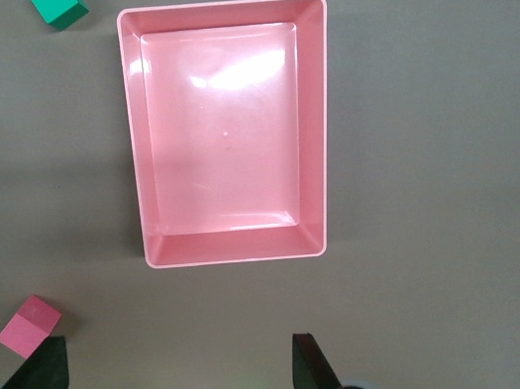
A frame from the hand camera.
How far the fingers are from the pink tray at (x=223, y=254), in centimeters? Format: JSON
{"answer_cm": 36.3}
